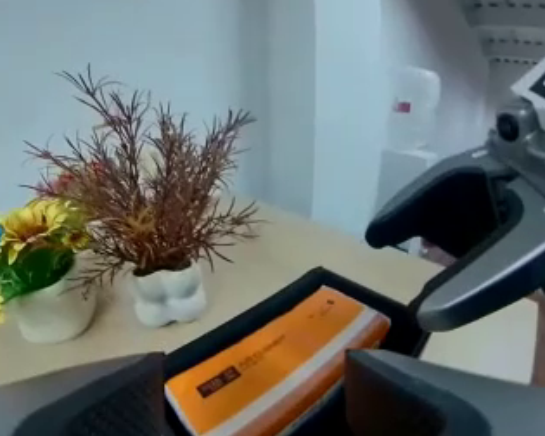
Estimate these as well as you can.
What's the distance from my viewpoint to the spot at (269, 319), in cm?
about 20.9cm

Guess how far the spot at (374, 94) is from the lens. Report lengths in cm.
about 113.6cm

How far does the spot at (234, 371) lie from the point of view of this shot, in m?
about 0.149m

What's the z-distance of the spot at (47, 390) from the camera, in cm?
about 4.1cm

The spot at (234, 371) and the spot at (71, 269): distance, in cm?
about 27.5cm

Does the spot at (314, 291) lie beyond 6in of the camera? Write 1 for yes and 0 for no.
1

